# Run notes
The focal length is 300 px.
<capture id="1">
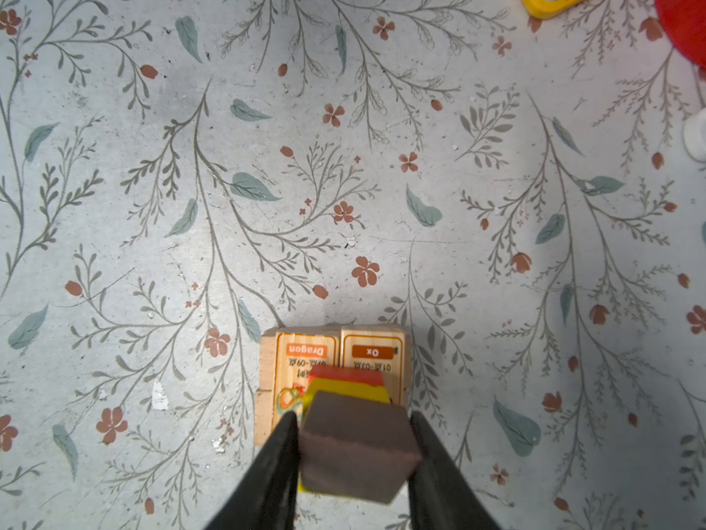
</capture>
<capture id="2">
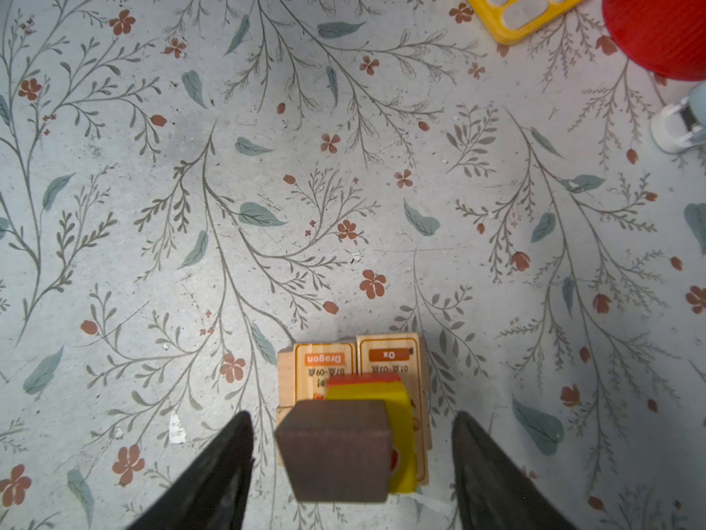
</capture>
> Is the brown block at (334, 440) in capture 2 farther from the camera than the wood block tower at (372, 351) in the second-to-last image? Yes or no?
no
